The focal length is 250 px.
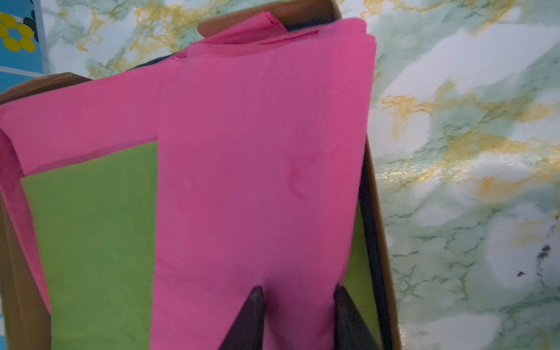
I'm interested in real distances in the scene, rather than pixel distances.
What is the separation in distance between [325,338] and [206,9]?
0.617 ft

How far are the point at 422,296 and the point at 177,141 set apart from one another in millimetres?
158

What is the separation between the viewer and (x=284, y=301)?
8.8 cm

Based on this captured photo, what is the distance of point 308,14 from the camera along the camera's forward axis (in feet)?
0.32

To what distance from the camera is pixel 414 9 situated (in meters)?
0.13

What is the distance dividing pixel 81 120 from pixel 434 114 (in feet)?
0.64

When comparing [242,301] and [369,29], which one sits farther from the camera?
[369,29]

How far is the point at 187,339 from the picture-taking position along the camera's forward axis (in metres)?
0.12

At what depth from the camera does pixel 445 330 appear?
0.14m

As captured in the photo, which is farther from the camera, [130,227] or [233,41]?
[130,227]

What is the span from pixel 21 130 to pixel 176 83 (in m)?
0.11

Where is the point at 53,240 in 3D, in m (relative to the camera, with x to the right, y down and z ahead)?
(-0.130, 0.035, 0.151)

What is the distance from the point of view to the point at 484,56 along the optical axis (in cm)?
12.4

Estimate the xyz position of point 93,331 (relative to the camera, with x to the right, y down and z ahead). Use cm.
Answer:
(-10.2, 8.0, 14.5)

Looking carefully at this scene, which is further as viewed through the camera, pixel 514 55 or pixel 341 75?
pixel 514 55

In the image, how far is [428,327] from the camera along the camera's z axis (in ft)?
0.48

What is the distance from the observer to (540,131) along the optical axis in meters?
0.12

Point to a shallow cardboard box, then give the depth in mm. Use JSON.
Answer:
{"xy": [6, 259], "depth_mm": 154}
